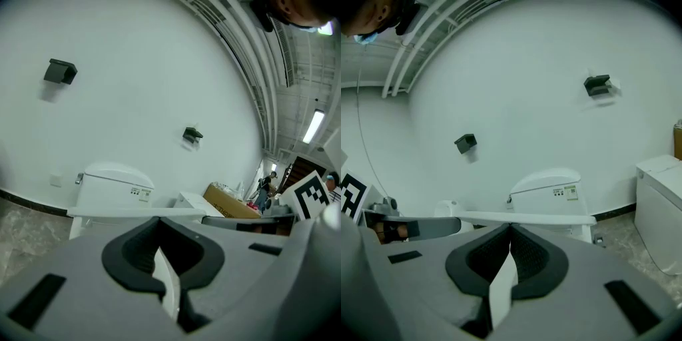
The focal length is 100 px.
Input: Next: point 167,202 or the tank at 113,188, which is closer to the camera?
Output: tank at 113,188
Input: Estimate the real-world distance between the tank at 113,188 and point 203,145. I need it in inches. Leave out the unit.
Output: 41
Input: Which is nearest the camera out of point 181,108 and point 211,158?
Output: point 181,108
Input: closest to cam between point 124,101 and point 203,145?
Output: point 124,101
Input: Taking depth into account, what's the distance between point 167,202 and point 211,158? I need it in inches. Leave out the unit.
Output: 32
